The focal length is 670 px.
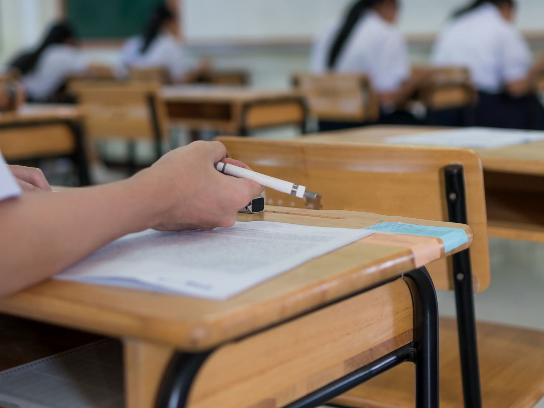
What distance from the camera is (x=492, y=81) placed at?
4.96 m

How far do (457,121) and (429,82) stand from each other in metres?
0.48

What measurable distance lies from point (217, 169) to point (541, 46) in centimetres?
568

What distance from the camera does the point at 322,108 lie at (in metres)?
4.07

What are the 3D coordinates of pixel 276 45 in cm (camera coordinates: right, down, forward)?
(4, -171, 718)

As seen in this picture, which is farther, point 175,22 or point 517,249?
point 175,22

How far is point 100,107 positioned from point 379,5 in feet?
6.99

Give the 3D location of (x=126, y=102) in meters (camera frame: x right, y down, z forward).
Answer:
(-0.78, -0.55, 3.56)

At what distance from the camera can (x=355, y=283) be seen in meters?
0.57

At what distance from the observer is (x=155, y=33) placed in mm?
7329

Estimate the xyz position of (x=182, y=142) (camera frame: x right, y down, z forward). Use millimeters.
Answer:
(-931, -639, 6926)

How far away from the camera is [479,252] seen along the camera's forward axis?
1.05m

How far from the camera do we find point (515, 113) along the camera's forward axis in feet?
16.0

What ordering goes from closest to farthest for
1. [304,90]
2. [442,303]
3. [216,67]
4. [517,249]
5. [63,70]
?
[442,303]
[517,249]
[304,90]
[63,70]
[216,67]

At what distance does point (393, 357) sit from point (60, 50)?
6.07m

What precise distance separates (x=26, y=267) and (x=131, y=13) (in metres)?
8.38

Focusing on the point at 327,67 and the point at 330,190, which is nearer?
the point at 330,190

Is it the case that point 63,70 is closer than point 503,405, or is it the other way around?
point 503,405

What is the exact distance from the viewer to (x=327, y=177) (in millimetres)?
1091

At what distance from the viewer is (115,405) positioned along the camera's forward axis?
0.67 metres

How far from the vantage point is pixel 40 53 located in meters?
6.17

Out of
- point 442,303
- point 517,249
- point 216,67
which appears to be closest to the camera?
point 442,303

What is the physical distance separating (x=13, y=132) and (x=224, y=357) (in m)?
2.00
